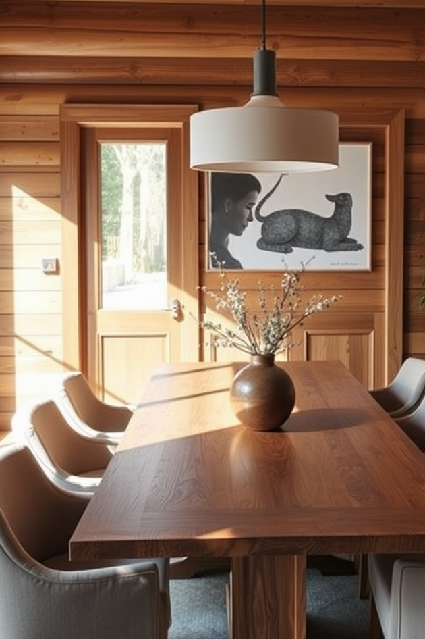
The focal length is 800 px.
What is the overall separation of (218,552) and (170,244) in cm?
377

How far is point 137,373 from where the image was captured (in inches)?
223

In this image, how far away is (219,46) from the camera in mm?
5244

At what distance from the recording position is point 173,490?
227 cm

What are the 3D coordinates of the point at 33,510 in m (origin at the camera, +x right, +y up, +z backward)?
(-0.55, -0.59, -2.54)

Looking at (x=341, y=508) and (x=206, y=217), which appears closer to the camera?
(x=341, y=508)

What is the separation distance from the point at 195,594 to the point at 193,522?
1355 mm

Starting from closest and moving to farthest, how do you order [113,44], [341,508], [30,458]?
[341,508]
[30,458]
[113,44]

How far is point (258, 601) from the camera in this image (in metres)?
2.36

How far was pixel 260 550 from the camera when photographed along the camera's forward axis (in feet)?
6.41

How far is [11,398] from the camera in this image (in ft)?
18.5

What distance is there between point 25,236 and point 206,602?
10.3 ft

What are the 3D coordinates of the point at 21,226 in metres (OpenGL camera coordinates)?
(-1.30, 0.64, -5.51)

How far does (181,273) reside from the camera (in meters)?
5.55

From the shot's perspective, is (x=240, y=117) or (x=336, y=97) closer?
(x=240, y=117)

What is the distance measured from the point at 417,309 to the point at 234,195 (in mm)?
1529

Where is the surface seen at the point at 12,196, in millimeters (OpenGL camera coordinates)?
(-1359, 836, -5490)

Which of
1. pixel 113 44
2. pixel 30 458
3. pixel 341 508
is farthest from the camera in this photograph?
pixel 113 44

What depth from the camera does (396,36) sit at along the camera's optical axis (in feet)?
17.2

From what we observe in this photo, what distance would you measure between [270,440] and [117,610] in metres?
0.83

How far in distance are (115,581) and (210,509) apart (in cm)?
31

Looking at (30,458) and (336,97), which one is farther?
(336,97)

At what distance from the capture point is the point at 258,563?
2349 mm
